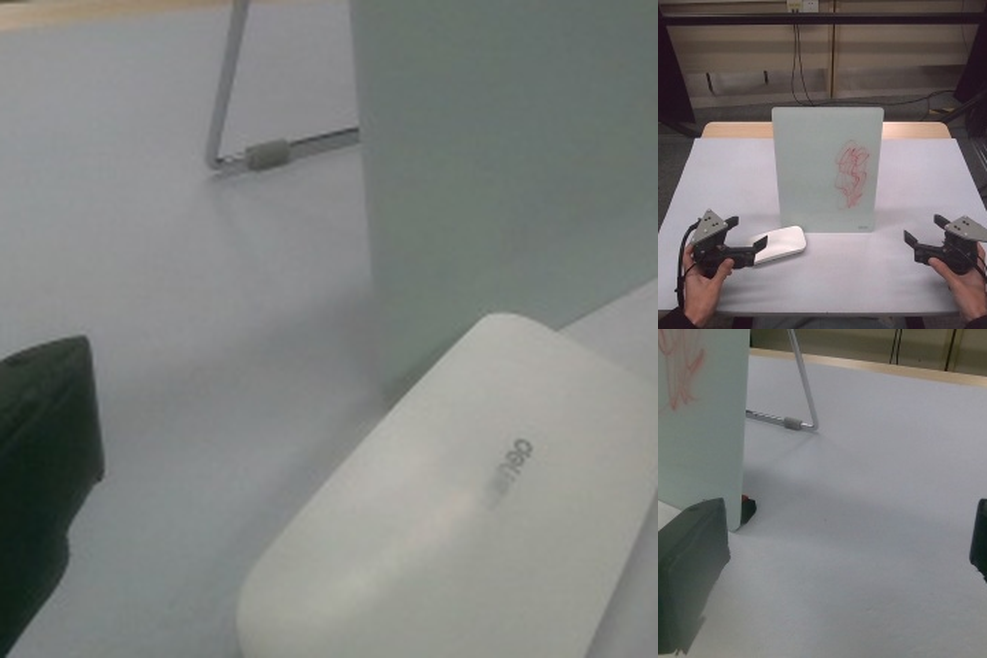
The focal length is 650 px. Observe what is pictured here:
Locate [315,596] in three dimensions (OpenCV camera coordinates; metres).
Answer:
(-0.003, 0.053, 0.129)

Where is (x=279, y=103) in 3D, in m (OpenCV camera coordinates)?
(-0.026, -0.120, 0.343)

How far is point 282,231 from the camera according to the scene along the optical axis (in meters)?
0.264

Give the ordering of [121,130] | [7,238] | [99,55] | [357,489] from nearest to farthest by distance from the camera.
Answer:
[357,489] < [7,238] < [121,130] < [99,55]

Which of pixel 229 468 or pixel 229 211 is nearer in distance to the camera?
pixel 229 468

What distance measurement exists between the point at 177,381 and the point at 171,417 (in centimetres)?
1.4

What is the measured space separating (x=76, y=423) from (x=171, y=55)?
337 mm

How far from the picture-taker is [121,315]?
22.0cm

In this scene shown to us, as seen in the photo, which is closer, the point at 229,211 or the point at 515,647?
the point at 515,647

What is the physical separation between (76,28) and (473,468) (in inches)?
14.12

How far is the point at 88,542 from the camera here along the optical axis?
0.161 meters

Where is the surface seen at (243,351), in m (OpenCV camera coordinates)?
(-0.028, 0.007, 0.215)

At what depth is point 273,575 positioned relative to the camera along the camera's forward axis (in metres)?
0.132

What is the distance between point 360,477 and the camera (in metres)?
0.149

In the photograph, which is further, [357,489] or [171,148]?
[171,148]

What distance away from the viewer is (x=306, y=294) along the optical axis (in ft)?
0.782

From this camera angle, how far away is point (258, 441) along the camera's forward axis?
190 millimetres

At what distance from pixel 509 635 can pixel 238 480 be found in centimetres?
8.2

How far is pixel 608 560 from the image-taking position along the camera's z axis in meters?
0.142

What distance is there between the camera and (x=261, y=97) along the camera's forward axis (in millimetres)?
344

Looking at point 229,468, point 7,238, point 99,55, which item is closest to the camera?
point 229,468

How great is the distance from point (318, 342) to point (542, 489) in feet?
0.306
